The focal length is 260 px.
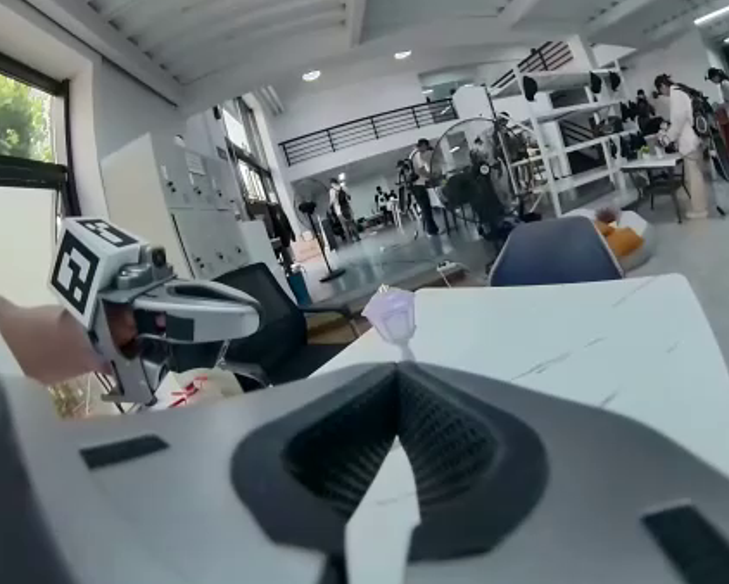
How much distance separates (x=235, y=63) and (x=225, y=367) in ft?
9.06

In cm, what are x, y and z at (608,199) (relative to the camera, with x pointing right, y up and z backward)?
(324.6, 107.4, -243.1)

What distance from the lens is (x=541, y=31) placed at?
1.83 meters

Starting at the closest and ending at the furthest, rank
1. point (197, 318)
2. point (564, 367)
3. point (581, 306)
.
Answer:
point (197, 318) → point (564, 367) → point (581, 306)

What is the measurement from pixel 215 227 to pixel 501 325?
1838mm

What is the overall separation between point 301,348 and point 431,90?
17.039 feet

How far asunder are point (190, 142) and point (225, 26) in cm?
124.2

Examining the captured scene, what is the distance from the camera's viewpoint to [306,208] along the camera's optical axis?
11.413 ft

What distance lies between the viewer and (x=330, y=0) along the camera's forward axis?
54.15 inches

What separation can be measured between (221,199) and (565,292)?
2216mm

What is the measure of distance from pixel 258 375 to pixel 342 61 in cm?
290.6

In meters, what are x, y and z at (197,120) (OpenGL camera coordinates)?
(-2.057, 1.895, -2.422)

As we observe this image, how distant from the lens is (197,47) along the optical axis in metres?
1.48

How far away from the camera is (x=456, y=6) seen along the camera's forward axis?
5.253ft

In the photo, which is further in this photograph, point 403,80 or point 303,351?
point 403,80

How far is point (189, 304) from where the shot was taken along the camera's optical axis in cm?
18.5

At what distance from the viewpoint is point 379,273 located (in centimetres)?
315.7

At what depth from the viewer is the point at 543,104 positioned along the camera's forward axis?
370.9 cm

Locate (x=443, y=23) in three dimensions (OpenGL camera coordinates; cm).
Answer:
(80.0, 292.6, -183.2)

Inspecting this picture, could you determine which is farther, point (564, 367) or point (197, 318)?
point (564, 367)

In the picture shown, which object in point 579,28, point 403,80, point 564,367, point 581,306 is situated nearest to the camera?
point 564,367

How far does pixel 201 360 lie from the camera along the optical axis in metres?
0.22

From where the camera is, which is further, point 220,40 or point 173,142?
point 220,40
